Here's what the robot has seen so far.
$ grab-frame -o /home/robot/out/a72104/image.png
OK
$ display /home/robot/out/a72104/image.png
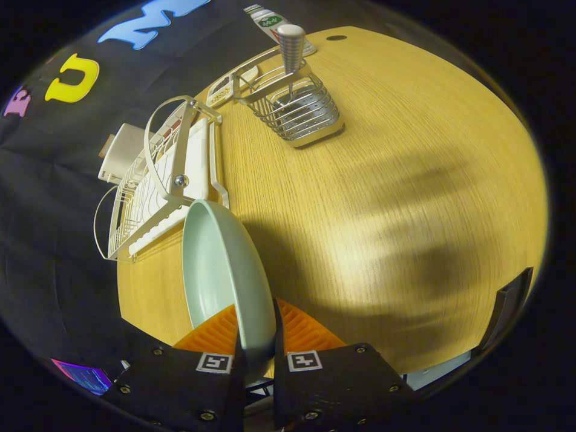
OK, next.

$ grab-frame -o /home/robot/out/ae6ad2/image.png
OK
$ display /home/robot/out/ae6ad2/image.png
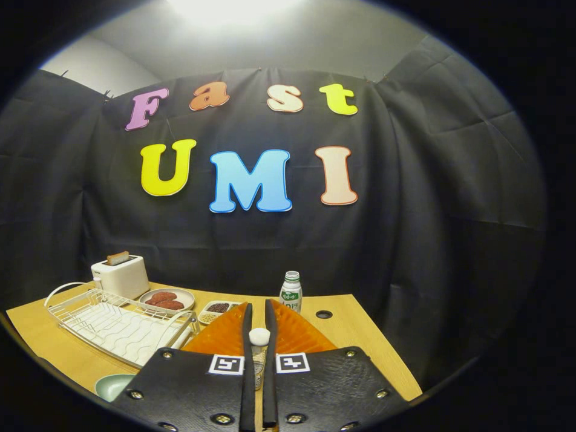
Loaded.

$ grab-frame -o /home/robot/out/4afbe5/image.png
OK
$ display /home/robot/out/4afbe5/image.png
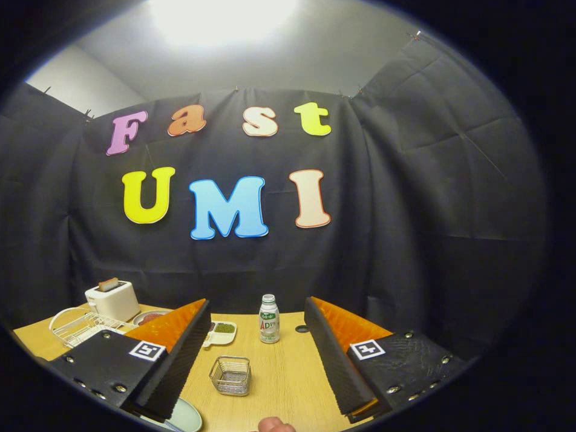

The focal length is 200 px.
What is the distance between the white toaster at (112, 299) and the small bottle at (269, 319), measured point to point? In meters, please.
about 0.553 meters
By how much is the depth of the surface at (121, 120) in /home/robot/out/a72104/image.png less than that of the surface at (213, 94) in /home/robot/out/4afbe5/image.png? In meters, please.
0.397 meters
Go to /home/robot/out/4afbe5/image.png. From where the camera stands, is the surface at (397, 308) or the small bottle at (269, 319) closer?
the small bottle at (269, 319)
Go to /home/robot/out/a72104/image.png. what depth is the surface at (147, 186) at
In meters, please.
about 0.414 meters
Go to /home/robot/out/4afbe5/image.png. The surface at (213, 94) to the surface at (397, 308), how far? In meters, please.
about 1.573 meters
